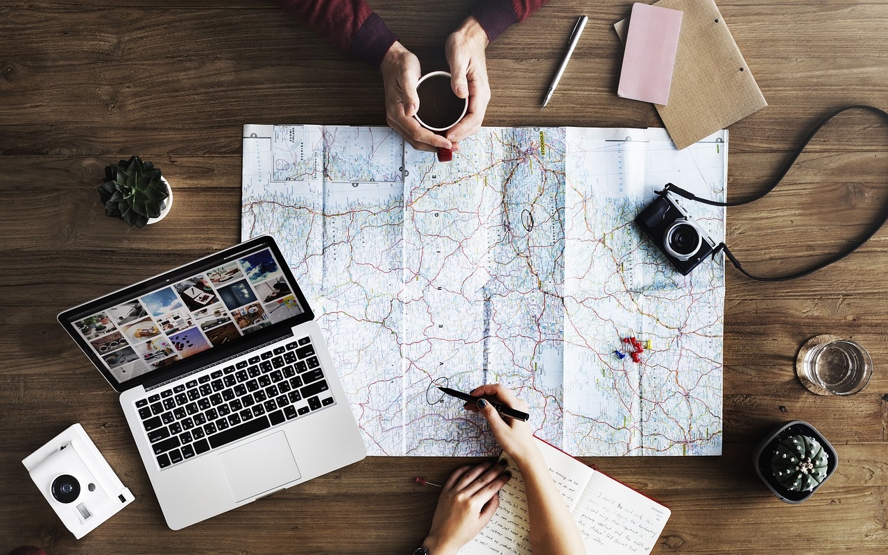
- the black pen @ (494, 404) camera range (cm): 99.3
- dist the silver pen @ (567, 56) to the black pen @ (494, 404) (cm): 53.0
- the silver laptop distance from viewpoint (cm): 98.7
- distance camera to the silver pen @ (567, 56) (cm): 101.8
- estimated depth of the laptop keyboard (cm): 99.2
- depth to the white instant camera @ (78, 481) (cm): 98.7
- the point at (46, 325) z-depth (cm): 102.7
- the point at (398, 319) distance to camera (cm): 102.9
